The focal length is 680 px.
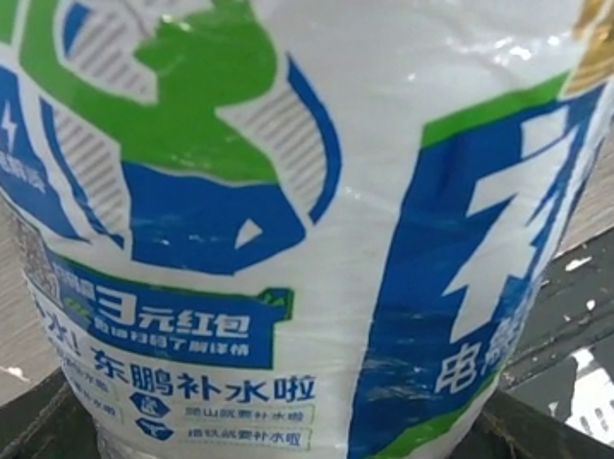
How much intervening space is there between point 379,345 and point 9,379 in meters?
0.395

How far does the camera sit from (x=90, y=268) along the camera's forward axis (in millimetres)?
62

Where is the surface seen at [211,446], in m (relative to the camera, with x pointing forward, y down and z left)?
(0.080, 0.027, 0.012)

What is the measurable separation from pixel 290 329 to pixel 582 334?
40.6 cm

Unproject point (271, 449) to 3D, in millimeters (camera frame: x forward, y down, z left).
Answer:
(81, 27, 4)

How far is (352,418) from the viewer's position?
0.076 meters

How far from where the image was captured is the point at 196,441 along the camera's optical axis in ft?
0.261

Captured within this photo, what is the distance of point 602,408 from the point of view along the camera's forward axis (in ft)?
1.420

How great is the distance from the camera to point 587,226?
42.0cm

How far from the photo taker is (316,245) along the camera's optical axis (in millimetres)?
59

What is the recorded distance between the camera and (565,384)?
16.87 inches

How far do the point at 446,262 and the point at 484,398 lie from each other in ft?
0.106

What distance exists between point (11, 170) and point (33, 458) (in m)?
0.046

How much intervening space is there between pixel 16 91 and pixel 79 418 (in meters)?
0.067

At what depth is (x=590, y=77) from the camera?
0.175ft

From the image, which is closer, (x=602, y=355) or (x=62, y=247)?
(x=62, y=247)

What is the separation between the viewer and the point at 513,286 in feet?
0.221

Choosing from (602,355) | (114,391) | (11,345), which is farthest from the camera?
(602,355)

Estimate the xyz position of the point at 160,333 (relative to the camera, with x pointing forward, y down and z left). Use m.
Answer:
(0.066, 0.010, 0.015)

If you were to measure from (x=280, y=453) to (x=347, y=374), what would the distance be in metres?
0.018

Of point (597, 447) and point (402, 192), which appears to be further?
point (597, 447)

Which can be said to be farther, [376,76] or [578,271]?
[578,271]

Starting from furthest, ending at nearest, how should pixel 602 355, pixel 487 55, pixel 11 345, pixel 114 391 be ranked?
pixel 602 355, pixel 11 345, pixel 114 391, pixel 487 55
